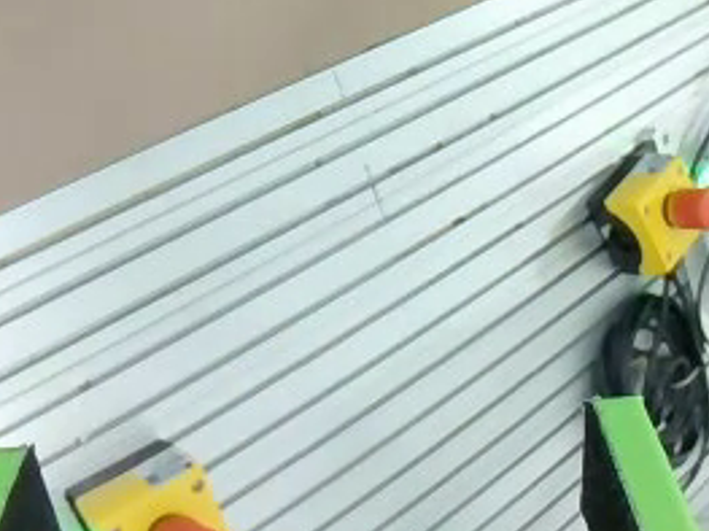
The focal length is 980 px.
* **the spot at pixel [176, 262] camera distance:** 24.2 in
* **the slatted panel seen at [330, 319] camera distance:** 27.0 in
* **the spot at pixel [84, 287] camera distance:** 22.9 in
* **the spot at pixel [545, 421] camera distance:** 32.4 in
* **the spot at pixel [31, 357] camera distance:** 22.3 in
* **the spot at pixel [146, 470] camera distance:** 23.0 in
